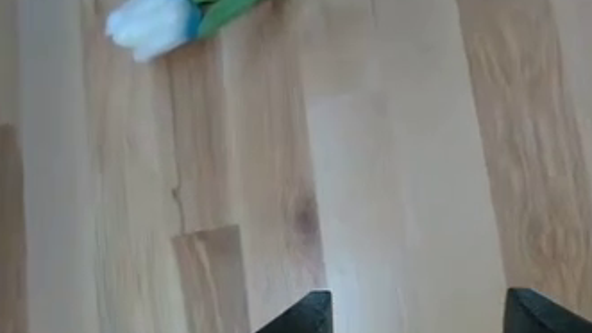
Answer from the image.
Operator: What depth would a depth sensor at the camera report for pixel [58, 192]? Roughly is fine.
Robot: 0.35 m.
Operator: What distance is pixel [297, 97] from the camera at? Roughly is fine.
Robot: 0.32 m.
Operator: Let me check the distance from pixel [285, 165] to pixel [562, 65]. Roughly is fine.
Robot: 0.15 m.
Operator: is pixel [233, 283] closer than 0.6 m to the camera
Write 1 for yes and 0 for no.
Robot: 1
Operator: Where along the depth axis is pixel [465, 124], counting from the camera? Roughly is fine.
Robot: 0.29 m.
